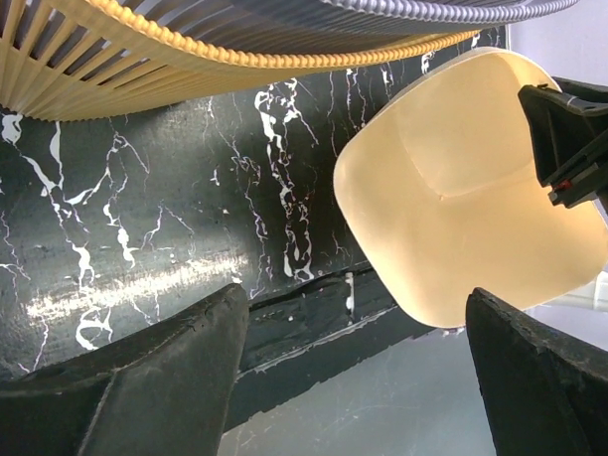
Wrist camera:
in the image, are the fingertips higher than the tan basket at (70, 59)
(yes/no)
no
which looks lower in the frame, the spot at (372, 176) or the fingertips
the fingertips
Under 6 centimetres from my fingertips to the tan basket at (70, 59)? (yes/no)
no
